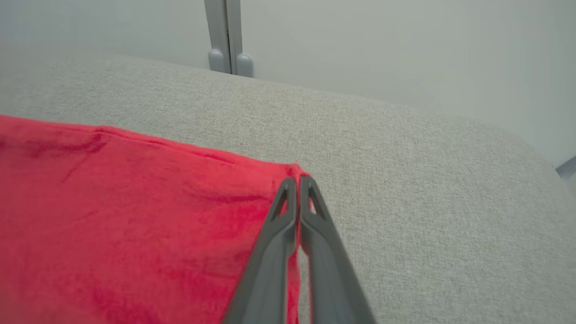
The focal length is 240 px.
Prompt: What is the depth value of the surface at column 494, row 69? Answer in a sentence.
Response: The surface at column 494, row 69 appears at a camera distance of 493 mm.

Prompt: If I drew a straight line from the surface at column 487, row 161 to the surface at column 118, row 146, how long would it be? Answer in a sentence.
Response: The segment joining the surface at column 487, row 161 and the surface at column 118, row 146 has a length of 364 mm.

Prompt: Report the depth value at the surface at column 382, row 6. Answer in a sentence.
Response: Relative to the camera, the surface at column 382, row 6 sits at a depth of 446 mm.

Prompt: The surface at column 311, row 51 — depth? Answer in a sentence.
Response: Looking through the camera, the surface at column 311, row 51 is about 537 mm away.

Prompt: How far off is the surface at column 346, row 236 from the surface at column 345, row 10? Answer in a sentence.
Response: As the crow flies, the surface at column 345, row 10 to the surface at column 346, row 236 is 455 mm.

